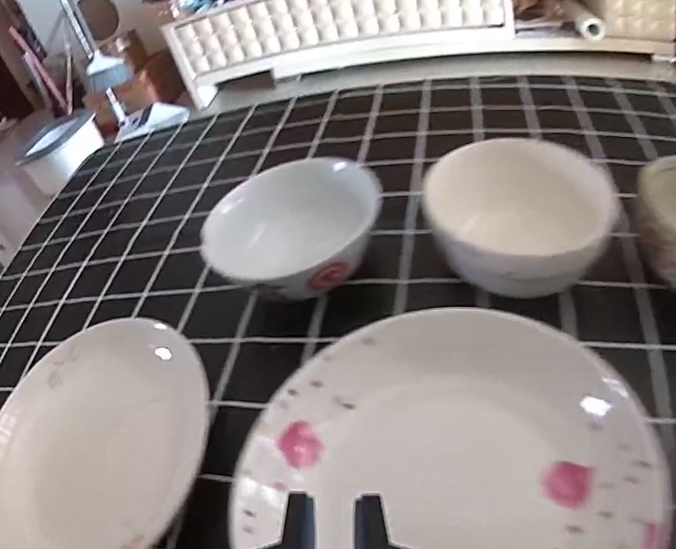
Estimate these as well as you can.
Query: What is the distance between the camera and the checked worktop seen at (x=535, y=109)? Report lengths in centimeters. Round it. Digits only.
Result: 44
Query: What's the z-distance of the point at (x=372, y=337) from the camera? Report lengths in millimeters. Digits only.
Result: 250
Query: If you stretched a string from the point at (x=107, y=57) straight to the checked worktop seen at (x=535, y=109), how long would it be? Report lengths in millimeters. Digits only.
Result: 1626
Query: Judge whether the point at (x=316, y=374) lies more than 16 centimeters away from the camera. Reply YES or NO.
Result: YES
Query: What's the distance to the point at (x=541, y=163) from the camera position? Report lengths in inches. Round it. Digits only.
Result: 12
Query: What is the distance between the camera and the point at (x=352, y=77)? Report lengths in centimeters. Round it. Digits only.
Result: 163
